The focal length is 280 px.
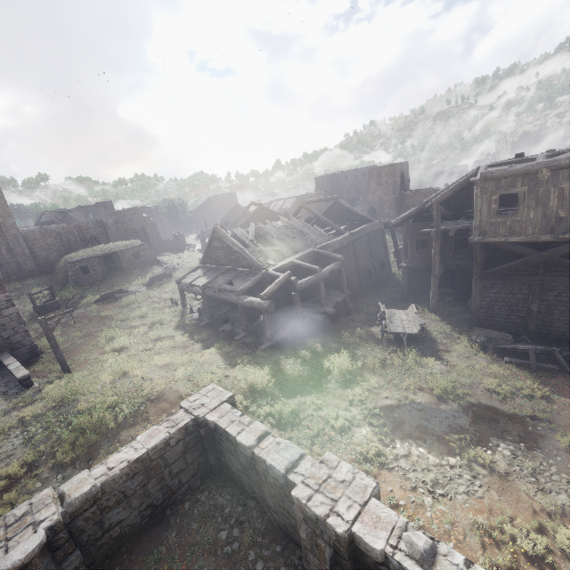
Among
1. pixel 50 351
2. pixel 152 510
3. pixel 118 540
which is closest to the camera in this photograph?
pixel 118 540

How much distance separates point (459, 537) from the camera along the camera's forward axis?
6898 millimetres

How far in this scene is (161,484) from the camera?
803 centimetres

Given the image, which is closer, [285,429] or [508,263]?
[285,429]

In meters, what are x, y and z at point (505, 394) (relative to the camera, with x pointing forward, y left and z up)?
(11.52, -8.91, -4.41)

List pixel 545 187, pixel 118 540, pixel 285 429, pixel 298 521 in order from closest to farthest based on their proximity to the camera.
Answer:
1. pixel 298 521
2. pixel 118 540
3. pixel 285 429
4. pixel 545 187

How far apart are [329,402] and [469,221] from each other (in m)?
14.1

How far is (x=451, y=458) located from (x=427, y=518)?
2323mm

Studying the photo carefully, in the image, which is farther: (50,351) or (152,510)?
(50,351)

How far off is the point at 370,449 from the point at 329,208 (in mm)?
24634

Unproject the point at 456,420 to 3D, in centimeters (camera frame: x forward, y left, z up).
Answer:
(1042, -627, -497)

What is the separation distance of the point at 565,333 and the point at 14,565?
21.9 metres

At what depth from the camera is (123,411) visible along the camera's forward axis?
1170 cm

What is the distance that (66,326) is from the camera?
23.0 metres

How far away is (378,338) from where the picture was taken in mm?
16016

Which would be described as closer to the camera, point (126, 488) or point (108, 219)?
point (126, 488)

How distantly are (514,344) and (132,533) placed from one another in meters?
17.6

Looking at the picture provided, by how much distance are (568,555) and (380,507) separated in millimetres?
4953

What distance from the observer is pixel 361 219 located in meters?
27.8

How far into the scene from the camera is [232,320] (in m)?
18.8

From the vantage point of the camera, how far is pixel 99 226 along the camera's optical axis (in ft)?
126

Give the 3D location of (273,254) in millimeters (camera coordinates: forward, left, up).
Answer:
(20172, 788, 2175)

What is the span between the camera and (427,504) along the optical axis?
25.3ft
